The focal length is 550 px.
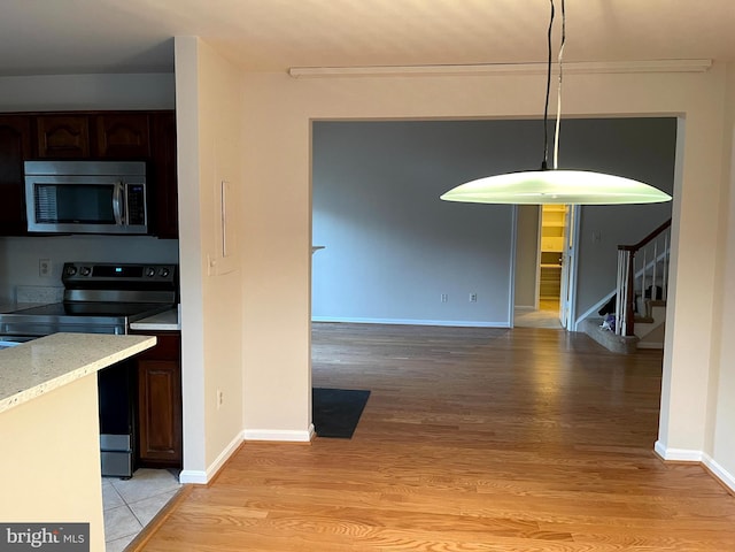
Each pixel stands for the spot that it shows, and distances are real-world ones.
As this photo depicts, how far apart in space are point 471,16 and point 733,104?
1604 mm

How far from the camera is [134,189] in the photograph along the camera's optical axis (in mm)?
3072

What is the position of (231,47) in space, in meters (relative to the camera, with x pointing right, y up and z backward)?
(-0.70, 1.18, -2.84)

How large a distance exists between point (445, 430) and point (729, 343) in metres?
1.75

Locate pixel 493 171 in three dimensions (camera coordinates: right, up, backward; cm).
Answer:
(169, 139, -737)

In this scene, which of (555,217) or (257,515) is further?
(555,217)

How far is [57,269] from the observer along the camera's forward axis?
3572 millimetres

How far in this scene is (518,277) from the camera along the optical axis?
905cm

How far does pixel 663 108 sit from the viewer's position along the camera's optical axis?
10.0ft

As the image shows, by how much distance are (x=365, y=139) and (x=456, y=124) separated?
124 cm

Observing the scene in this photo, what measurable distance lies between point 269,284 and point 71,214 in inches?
46.6

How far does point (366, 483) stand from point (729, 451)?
1.93 metres

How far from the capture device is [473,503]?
2746 mm

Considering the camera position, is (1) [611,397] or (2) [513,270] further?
(2) [513,270]

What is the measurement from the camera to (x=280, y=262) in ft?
11.1

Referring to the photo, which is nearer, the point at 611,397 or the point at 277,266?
the point at 277,266

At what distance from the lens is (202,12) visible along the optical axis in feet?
7.71

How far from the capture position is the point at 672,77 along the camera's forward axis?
9.98ft

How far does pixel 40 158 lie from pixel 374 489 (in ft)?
8.73

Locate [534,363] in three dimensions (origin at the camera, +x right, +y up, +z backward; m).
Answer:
(1.68, -0.88, -5.53)

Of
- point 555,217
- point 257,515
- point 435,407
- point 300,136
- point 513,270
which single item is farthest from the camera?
point 555,217

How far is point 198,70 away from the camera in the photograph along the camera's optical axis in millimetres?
2699

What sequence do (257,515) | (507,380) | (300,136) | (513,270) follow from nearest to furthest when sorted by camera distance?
1. (257,515)
2. (300,136)
3. (507,380)
4. (513,270)
